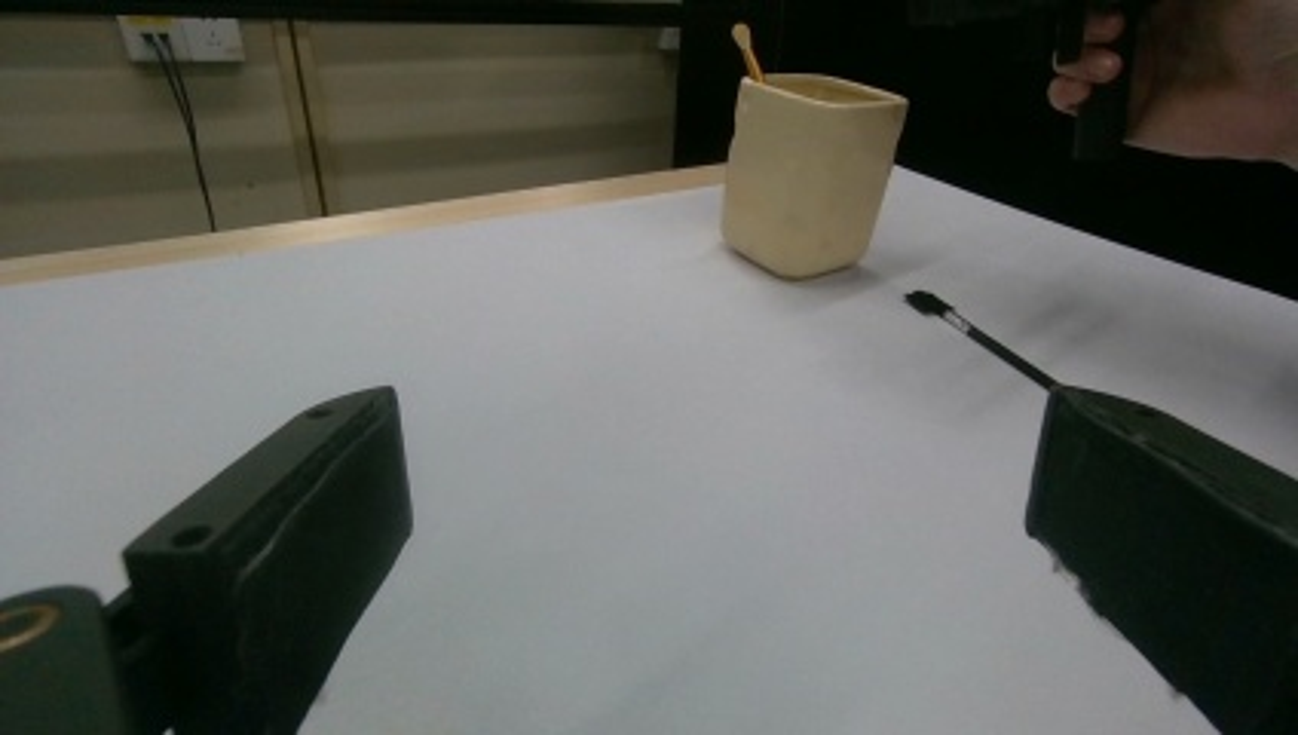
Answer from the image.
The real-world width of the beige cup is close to 0.10 m.
